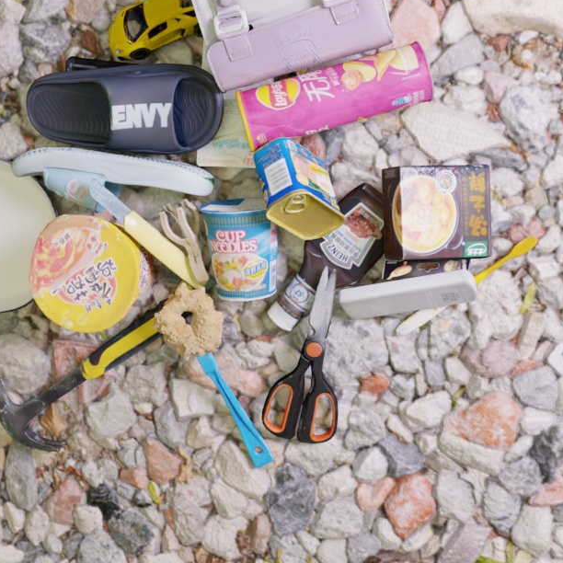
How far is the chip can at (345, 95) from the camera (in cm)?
94.8
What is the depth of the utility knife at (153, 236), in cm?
99.9
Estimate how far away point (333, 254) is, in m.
0.970
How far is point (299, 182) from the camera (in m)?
0.921
